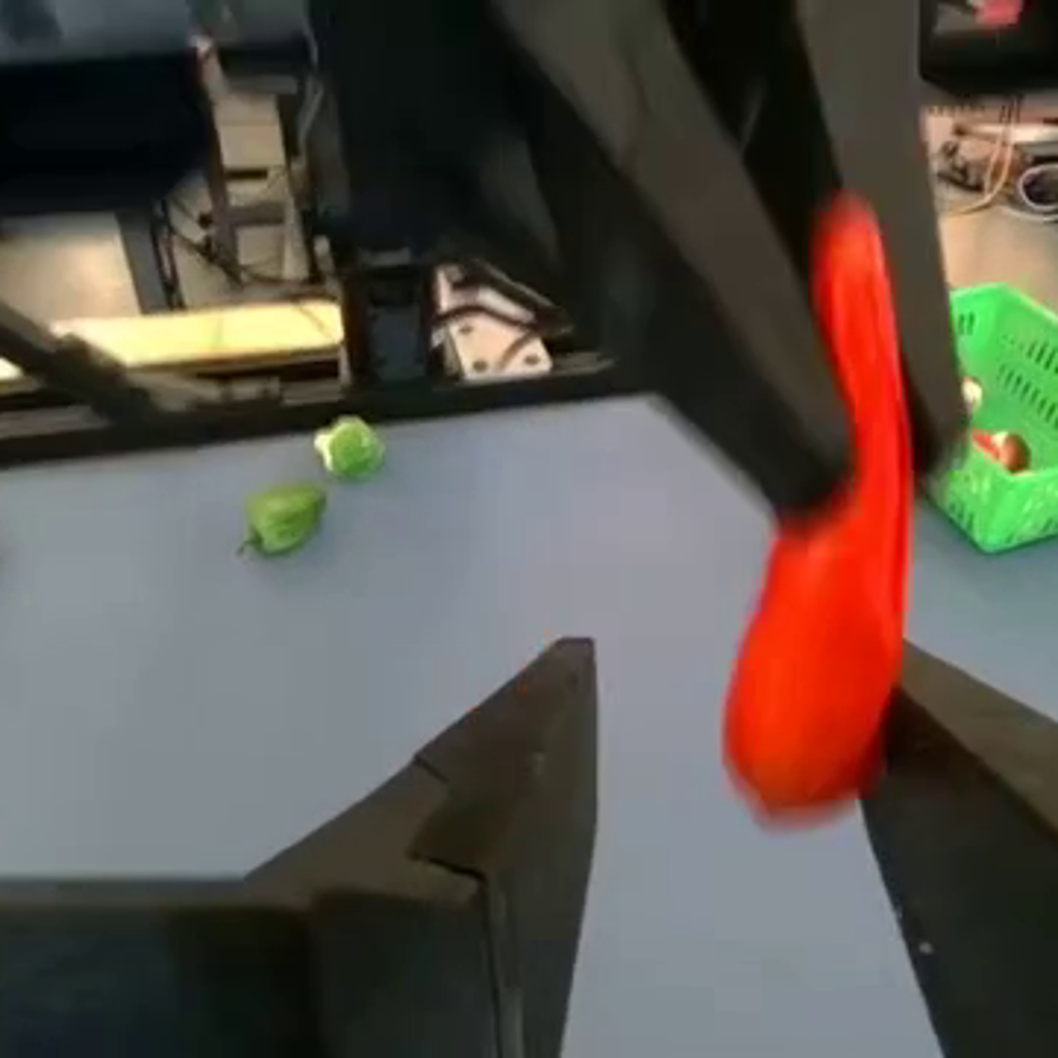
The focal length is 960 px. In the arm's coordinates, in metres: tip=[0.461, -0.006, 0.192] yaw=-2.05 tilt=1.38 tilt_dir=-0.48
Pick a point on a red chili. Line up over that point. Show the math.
Red chili: pixel (836, 530)
Going straight down, the gripper lands at: (710, 687)
Error right in the image ≈ 0.008 m
Error up in the image ≈ -0.015 m (measured parallel to the ground, though from here the point appears above the landing spot)
Image right, in the arm's axes = (cos(yaw), sin(yaw)) = (cos(-2.05), sin(-2.05)) = (-0.461, -0.887)
Image up, in the arm's axes = (-sin(yaw), cos(yaw)) = (0.887, -0.461)
Move = error right × image right + error up × image up = 0.008 × (-0.461, -0.887) + (-0.015) × (0.887, -0.461) = (-0.017, 0.000) m
Target = tip + move = (0.461, -0.006) + (-0.017, 0.000) = (0.444, -0.006) m
Distance to move = √((-0.017)² + 0.000²) = 0.017 m
Lined up to begin with (within 0.02 m)? 0.017 < 0.02, so yes
